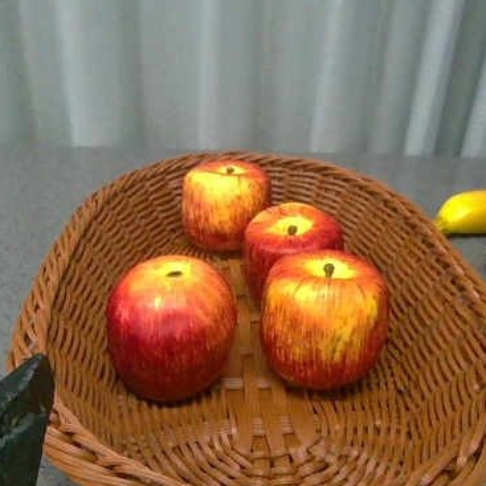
**Question:** Tell me the width of the red-and-yellow apple @ <172, 306> in the real world.
**Answer:** Measured across, the red-and-yellow apple @ <172, 306> comes to 0.065 m.

**Question:** How far is the red-and-yellow apple @ <172, 306> from me, looking through this camera?
**Answer:** The red-and-yellow apple @ <172, 306> has a depth from the camera of 0.256 m.

